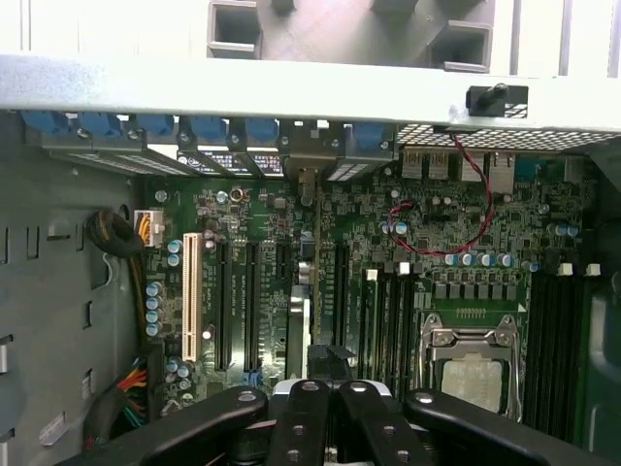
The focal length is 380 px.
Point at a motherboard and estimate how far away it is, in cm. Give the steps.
Location: (439, 319)
Edge pixels: (148, 281), (531, 286)
Apparent size = √((531 - 148)² + (286 - 281)²) = 383 px
Physical size ≈ 27.4 cm
Distance from the camera = focal length · physical size / apparent size = 380 · 27.4 / 383 = 27.2 cm
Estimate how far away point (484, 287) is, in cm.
26.9
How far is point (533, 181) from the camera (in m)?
0.272
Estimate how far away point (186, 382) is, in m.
0.267
